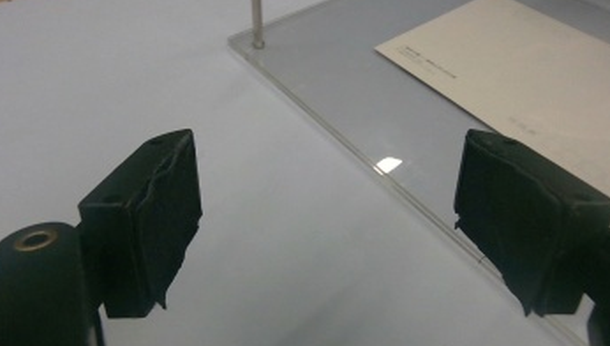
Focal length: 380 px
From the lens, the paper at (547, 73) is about 236 millimetres away.
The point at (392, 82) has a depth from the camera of 228 millimetres.
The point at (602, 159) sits 191 millimetres from the camera.
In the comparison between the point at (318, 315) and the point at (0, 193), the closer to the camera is the point at (318, 315).
